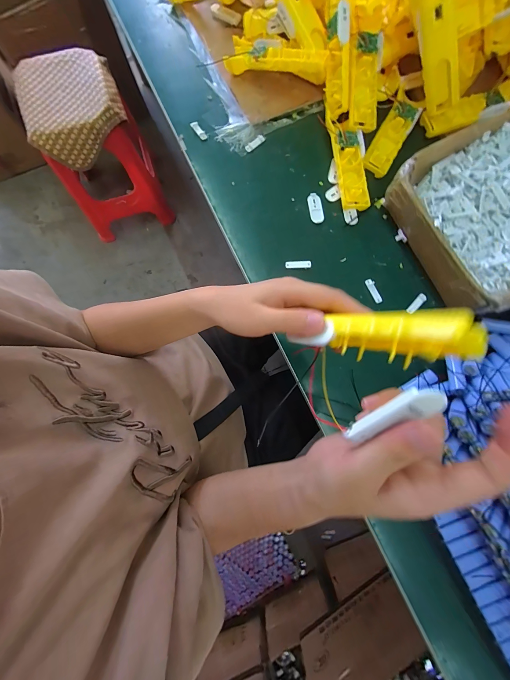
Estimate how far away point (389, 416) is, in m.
0.148
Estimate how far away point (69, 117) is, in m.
0.807
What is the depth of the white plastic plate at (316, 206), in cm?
42.5
